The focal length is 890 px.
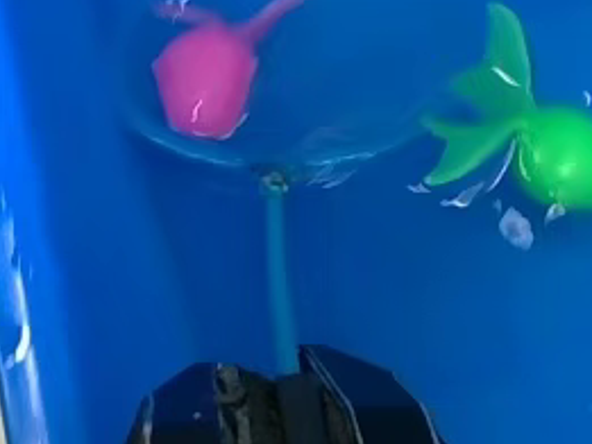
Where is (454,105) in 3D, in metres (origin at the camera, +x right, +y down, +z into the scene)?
(0.028, -0.021, 0.166)

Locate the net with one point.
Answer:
(255, 105)

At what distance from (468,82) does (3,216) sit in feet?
0.31

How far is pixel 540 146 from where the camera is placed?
156mm

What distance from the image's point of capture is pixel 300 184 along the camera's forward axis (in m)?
0.16

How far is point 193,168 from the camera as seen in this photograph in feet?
0.53

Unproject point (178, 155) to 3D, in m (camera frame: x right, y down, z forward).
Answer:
(-0.021, -0.012, 0.161)

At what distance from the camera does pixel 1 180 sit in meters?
0.10

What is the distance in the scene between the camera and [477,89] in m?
0.17

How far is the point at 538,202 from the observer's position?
0.523 feet

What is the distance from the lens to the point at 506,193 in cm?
16.1

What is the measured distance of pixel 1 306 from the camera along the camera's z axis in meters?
0.10
